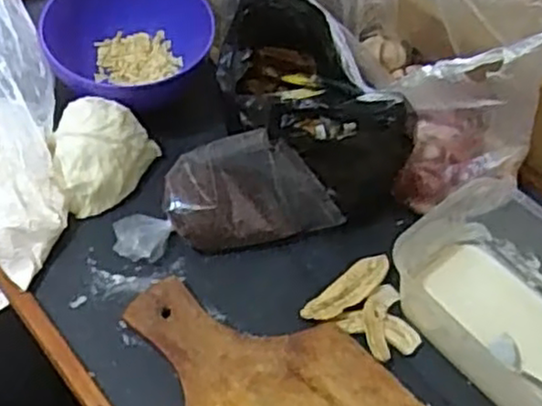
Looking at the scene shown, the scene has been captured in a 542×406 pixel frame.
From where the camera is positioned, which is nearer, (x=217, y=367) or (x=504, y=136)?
(x=217, y=367)

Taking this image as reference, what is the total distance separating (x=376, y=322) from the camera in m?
0.550

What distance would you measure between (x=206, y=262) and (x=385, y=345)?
0.152 m

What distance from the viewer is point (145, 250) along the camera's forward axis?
0.568 metres

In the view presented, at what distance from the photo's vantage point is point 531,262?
1.858ft

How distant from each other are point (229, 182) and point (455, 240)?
18.3 cm

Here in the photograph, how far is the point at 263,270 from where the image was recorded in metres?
0.588

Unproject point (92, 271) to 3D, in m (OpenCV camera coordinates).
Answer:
(-0.142, 0.055, 0.568)

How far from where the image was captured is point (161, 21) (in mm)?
681

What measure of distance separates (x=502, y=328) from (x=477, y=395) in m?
0.055

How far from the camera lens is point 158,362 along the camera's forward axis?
0.532m

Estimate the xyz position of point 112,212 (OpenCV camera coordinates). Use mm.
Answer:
(-134, 8, 603)

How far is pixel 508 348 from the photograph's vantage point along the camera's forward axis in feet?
1.816

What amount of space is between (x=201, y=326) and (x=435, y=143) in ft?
0.799

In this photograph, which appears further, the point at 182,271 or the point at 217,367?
the point at 182,271

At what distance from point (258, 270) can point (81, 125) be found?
185 mm

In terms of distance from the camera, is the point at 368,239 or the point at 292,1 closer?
the point at 292,1

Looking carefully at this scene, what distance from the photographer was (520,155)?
613 mm

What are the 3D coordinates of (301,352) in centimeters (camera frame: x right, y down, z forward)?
(2.1, 10.8, 53.3)

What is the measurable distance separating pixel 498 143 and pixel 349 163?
124 millimetres

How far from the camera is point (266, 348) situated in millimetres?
534
